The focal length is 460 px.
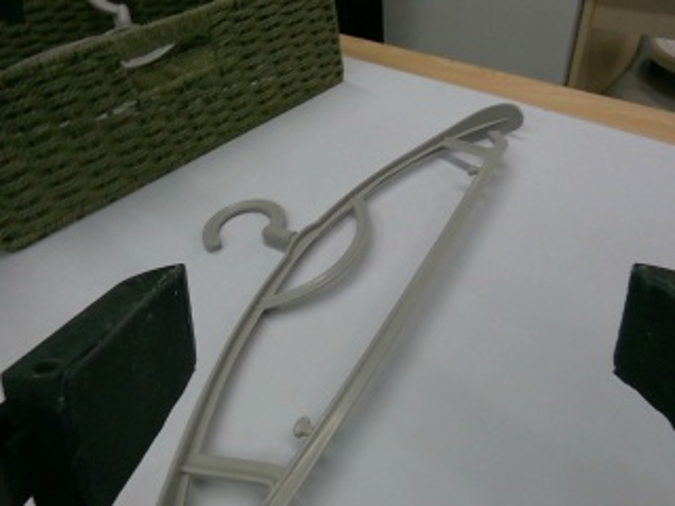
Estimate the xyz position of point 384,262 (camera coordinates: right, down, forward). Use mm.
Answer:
(33, 6, 312)

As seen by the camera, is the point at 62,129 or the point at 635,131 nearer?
the point at 62,129

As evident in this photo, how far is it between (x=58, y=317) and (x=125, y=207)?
0.389 ft

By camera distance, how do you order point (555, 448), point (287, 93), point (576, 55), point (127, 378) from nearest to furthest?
point (127, 378), point (555, 448), point (287, 93), point (576, 55)

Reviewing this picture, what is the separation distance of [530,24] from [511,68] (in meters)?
0.148

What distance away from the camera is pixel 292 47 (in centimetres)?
46.4

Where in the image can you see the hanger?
(279, 239)

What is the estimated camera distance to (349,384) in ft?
0.760

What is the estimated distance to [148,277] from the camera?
8.8cm

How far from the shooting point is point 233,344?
272mm

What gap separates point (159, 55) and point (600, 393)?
414 millimetres

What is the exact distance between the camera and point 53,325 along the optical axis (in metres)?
0.313

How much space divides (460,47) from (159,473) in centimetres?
163.2

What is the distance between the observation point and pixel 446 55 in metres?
1.596

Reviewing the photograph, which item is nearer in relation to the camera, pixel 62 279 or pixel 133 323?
pixel 133 323

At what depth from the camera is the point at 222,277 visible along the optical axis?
32.4 cm

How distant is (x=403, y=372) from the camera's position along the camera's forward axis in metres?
0.250

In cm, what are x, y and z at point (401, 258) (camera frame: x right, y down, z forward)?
(4.4, 0.4, 31.3)
